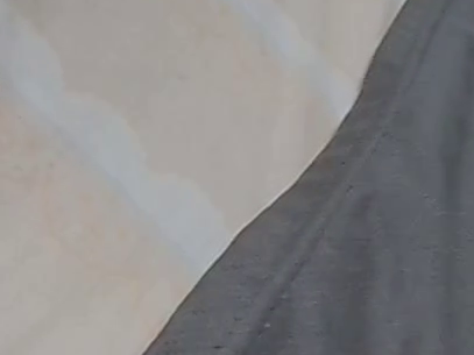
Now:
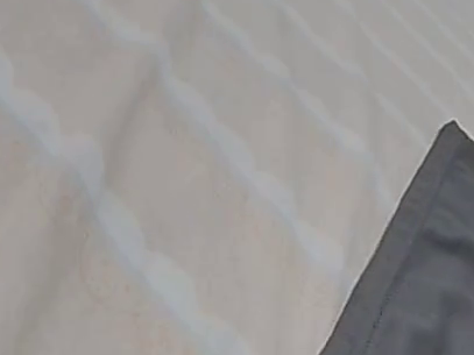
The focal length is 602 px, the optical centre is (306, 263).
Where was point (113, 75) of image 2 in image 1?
out of view
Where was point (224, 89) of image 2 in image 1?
out of view
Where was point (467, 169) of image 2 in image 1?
out of view
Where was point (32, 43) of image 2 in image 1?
out of view
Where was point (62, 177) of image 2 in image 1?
out of view
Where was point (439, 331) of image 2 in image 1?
out of view
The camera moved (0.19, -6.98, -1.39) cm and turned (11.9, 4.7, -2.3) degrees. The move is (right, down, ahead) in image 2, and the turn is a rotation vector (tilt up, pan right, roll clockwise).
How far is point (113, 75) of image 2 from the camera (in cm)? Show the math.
In image 1: out of view, so can't triangulate
Depth by eye ≈ 24.1 cm
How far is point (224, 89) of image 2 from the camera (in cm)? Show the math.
In image 1: out of view, so can't triangulate
Depth by eye ≈ 28.3 cm
